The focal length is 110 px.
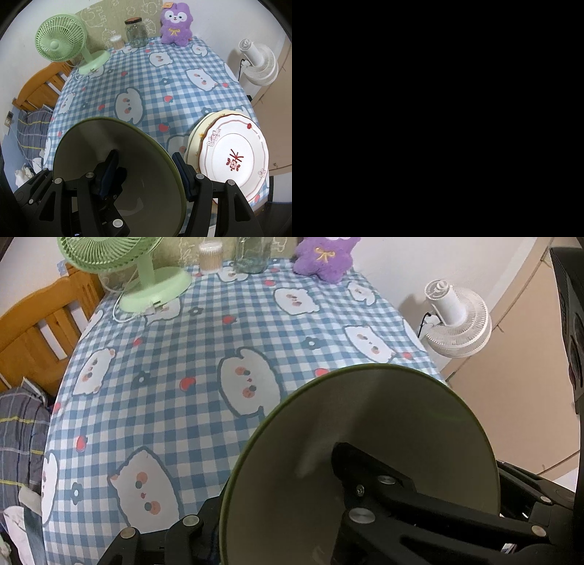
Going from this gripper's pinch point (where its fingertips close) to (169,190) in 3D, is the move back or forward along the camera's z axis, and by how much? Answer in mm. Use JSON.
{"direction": "back", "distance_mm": 49}

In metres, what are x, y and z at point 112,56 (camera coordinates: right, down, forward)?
(-0.143, -0.299, 0.411)

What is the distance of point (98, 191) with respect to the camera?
0.212 feet

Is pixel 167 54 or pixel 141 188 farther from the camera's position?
pixel 167 54

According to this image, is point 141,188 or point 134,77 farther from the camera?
point 134,77

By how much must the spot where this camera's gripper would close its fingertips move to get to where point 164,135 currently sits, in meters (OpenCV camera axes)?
(0.039, -0.015, 0.109)

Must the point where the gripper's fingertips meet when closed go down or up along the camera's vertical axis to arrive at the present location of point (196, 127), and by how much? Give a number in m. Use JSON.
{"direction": "up", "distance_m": 0.032}

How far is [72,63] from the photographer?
0.49 meters

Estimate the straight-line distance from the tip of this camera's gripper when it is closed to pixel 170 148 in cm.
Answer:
10.8

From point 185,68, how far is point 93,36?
467 millimetres

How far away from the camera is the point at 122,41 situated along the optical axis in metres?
0.40

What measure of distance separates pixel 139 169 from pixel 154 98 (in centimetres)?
20.8

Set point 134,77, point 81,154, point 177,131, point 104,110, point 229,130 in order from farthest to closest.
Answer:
point 134,77
point 104,110
point 177,131
point 229,130
point 81,154

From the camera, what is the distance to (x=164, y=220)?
7.7 centimetres

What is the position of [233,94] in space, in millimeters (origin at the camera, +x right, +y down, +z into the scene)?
(255, -89, 242)

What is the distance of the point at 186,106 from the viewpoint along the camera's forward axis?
0.26m

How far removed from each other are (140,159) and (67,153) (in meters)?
0.08

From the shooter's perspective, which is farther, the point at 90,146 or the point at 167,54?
the point at 167,54

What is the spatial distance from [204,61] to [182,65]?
0.302 feet

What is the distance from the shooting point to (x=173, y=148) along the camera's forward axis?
0.22 meters

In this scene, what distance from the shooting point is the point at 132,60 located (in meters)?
0.37

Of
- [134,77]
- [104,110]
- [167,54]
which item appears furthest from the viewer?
[167,54]

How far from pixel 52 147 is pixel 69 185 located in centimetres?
34.6

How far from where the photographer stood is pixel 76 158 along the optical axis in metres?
0.11

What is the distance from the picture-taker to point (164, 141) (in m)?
0.23

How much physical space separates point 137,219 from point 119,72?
40.2 cm

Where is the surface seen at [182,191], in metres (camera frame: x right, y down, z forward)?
(0.024, 0.044, 0.062)
